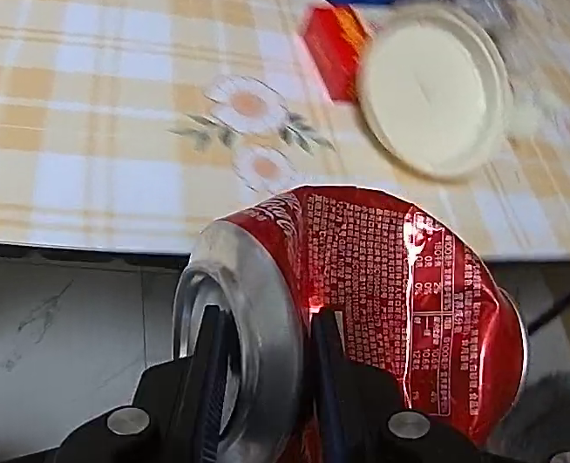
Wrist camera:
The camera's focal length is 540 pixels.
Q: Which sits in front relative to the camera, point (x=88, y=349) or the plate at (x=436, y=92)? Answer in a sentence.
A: Between point (x=88, y=349) and the plate at (x=436, y=92), the lens is nearest to the plate at (x=436, y=92).
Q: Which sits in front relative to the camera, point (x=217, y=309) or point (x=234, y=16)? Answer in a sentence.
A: Between point (x=217, y=309) and point (x=234, y=16), the lens is nearest to point (x=217, y=309).
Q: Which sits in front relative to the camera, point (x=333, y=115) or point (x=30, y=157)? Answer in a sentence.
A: Between point (x=333, y=115) and point (x=30, y=157), the lens is nearest to point (x=30, y=157).
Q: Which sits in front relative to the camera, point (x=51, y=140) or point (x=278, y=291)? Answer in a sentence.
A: Between point (x=51, y=140) and point (x=278, y=291), the lens is nearest to point (x=278, y=291).
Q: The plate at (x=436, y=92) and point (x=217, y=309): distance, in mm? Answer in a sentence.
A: The 3D distance between the plate at (x=436, y=92) and point (x=217, y=309) comes to 203 mm.
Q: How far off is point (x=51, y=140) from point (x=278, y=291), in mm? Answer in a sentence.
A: Measured point to point, point (x=278, y=291) and point (x=51, y=140) are 134 mm apart.
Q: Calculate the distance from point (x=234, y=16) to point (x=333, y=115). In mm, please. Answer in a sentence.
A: The distance from point (x=234, y=16) to point (x=333, y=115) is 86 mm.
